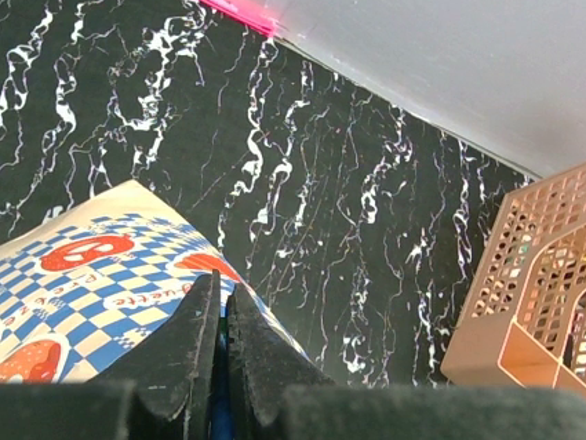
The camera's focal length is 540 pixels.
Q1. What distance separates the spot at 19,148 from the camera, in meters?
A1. Roughly 0.509 meters.

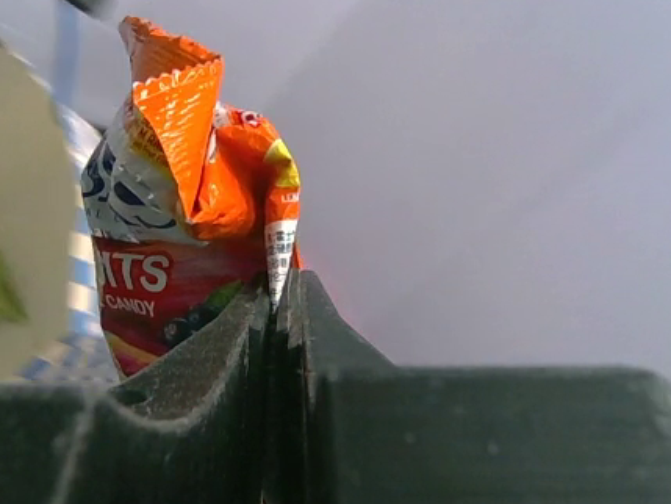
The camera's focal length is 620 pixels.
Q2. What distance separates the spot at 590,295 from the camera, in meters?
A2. Roughly 0.728 meters.

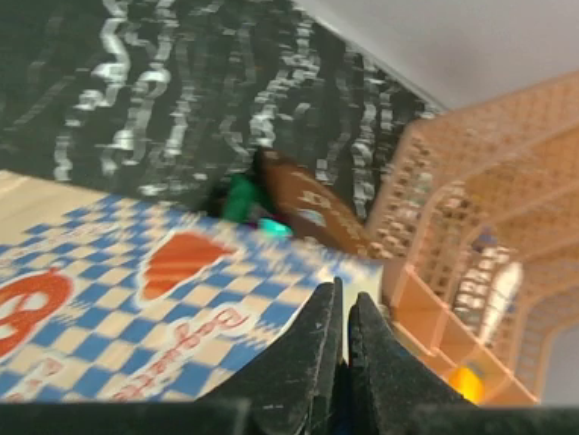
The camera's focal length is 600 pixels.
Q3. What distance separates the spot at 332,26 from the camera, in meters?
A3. Roughly 0.750 meters.

